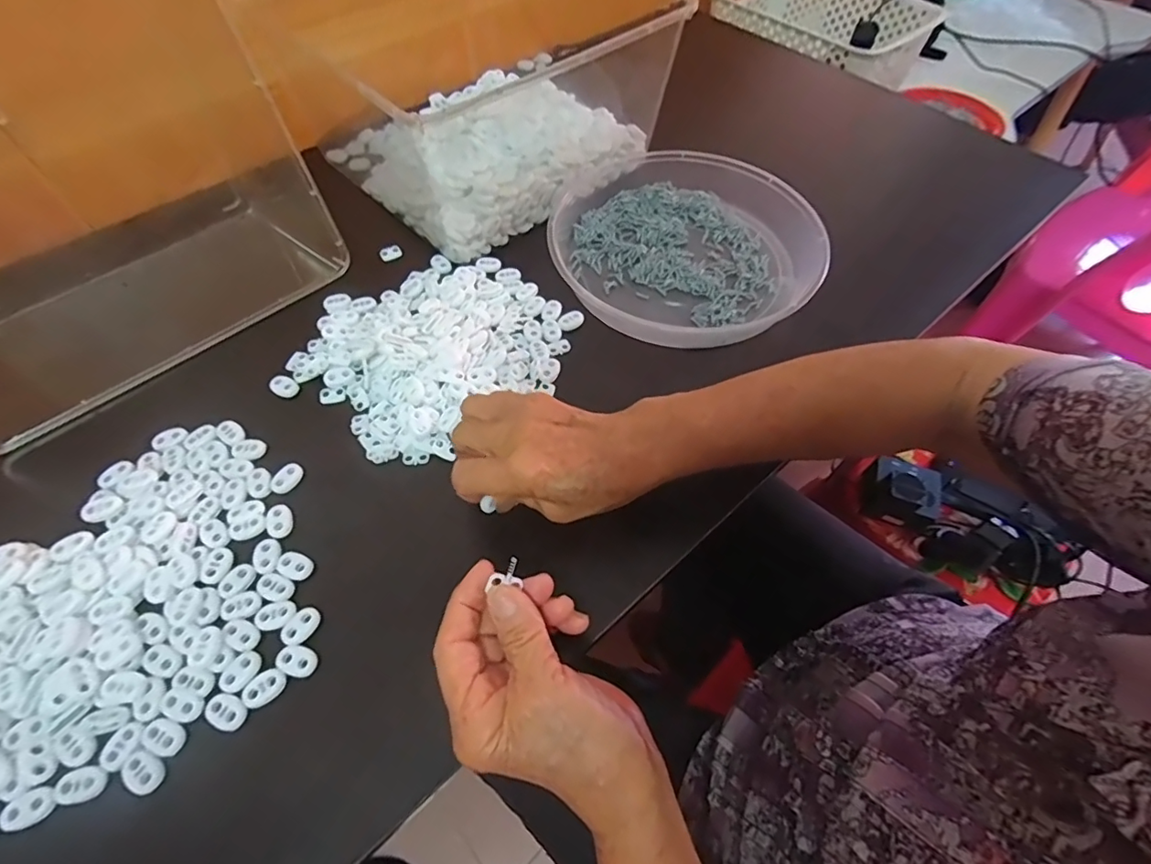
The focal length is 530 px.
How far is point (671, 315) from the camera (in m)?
0.454
